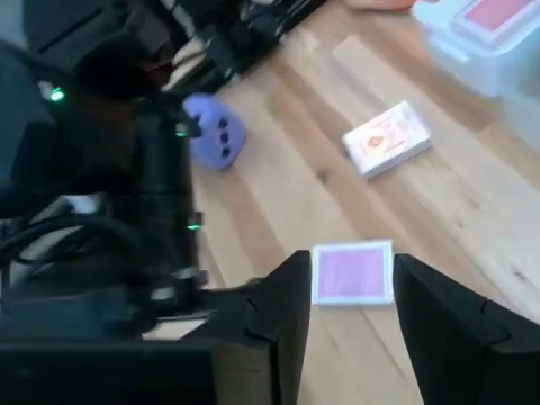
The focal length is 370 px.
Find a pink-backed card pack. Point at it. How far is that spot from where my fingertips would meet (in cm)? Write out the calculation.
Where the fingertips would meet: pixel (353, 266), depth: about 10.9 cm
Pink-backed card pack: pixel (352, 266), depth: about 39.9 cm
Forward = object depth - fingertip depth = 39.9 - 10.9 = 29.0 cm
Right of the fingertips: about 2.7 cm
Down from the fingertips: about 4.9 cm
Total distance = sqrt(forward^2 + right^2 + down^2) = sqrt(29.0^2 + 2.7^2 + 4.9^2) = 29.5 cm
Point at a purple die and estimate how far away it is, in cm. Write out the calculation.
Pixel: (219, 140)
Opposite edges: (210, 96), (222, 168)
Size in the image = sqrt((222 - 210)^2 + (168 - 96)^2) = 73 px
Actual size: about 10.4 cm
Distance = focal length * actual size / size in the image = 370 * 10.4 / 73 = 52.7 cm
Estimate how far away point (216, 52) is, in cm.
61.7
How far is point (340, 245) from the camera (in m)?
0.41
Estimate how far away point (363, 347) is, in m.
0.38
